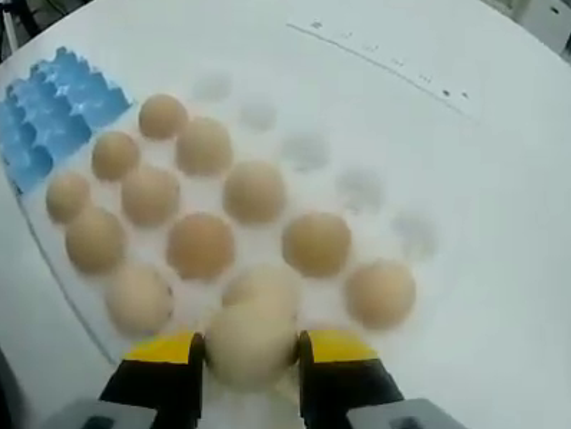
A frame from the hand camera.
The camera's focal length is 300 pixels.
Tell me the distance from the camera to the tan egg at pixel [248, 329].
104 mm
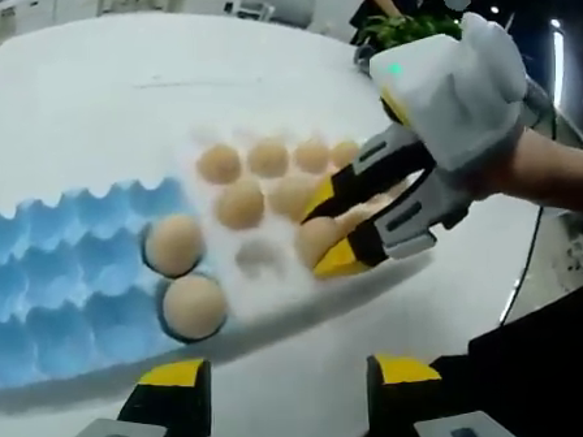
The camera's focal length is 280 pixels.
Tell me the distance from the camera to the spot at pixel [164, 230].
175 mm
